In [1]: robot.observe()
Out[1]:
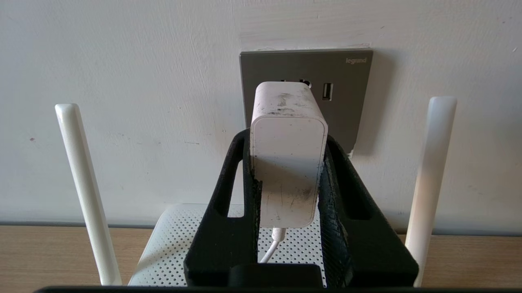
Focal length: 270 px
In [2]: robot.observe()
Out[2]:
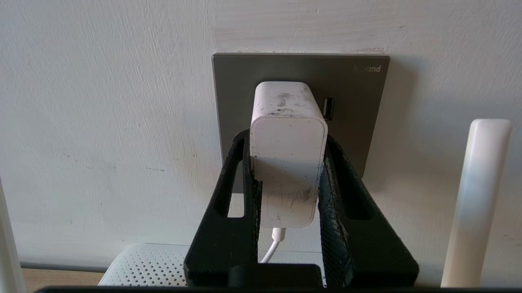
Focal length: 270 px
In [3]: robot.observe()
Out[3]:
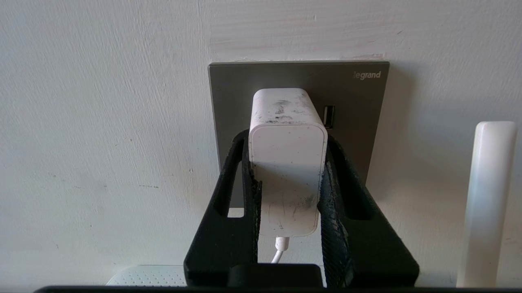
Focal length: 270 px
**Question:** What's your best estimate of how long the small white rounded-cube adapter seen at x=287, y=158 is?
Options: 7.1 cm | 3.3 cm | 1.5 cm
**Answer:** 7.1 cm

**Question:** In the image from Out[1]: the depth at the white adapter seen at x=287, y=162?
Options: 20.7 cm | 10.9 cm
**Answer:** 10.9 cm

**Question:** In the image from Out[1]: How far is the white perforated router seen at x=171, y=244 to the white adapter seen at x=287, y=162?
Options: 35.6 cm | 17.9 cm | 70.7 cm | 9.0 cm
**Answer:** 17.9 cm

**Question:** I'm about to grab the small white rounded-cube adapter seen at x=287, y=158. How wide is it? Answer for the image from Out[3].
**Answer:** 2.9 cm

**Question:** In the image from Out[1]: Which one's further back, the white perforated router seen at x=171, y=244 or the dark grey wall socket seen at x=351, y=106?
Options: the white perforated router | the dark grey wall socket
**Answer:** the white perforated router

